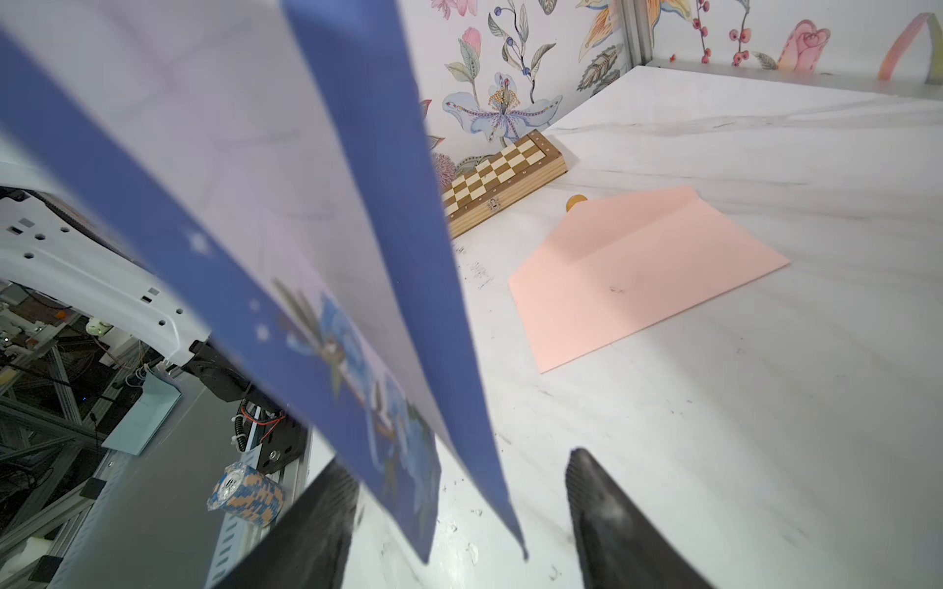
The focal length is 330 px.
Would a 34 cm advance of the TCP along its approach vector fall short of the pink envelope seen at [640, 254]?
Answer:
no
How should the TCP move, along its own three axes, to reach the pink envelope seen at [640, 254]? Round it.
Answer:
right: 18 cm, down: 4 cm, forward: 26 cm
